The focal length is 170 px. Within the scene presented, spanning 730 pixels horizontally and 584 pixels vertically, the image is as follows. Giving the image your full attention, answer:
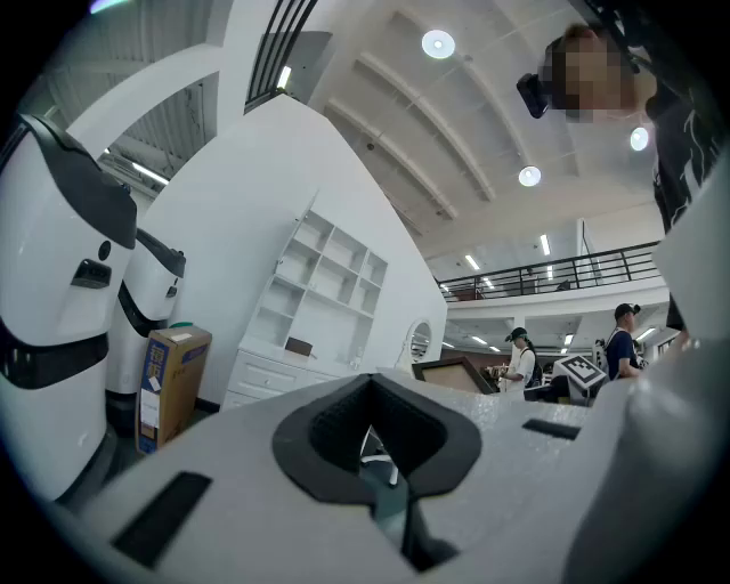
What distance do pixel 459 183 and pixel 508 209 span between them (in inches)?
70.45

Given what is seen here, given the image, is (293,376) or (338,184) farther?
(338,184)

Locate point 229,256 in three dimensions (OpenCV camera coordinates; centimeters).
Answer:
(-115.8, -29.8, 122.3)

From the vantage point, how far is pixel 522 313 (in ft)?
10.310

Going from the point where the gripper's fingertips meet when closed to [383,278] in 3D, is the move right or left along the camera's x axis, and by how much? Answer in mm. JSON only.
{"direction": "right", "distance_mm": 170}

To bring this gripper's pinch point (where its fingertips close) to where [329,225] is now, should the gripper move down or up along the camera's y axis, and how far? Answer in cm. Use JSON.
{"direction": "up", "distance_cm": 66.8}

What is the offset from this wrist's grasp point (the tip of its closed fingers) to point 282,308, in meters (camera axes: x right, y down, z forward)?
(-0.747, 0.099, 1.308)

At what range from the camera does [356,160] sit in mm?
2140

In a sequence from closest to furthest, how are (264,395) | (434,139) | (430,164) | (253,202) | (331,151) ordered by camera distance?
(264,395) → (253,202) → (331,151) → (434,139) → (430,164)

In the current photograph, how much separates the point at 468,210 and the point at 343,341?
20.662ft

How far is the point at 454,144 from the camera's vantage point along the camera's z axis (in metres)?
3.594

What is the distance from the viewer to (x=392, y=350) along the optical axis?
2.071 m

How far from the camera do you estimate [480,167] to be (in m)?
4.053

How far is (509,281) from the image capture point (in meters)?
3.836

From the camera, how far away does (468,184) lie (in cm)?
458.3

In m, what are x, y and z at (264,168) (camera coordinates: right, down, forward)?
(-1.075, -1.291, 1.423)

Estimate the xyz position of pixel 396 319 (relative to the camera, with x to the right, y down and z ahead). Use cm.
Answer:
(37.8, 36.8, 216.7)

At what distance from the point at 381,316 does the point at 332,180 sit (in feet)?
5.799

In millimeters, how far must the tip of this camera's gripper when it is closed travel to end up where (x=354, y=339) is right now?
1742

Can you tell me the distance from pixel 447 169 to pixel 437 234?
226.2 cm

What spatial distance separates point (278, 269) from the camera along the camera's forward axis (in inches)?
56.51

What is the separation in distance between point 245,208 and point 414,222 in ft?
18.054

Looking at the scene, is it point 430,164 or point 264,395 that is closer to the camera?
point 264,395

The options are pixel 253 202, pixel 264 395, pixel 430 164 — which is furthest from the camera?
pixel 430 164

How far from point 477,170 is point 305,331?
20.110 ft

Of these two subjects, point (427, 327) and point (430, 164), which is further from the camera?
point (430, 164)

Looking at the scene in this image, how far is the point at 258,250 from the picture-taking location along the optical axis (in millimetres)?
1366
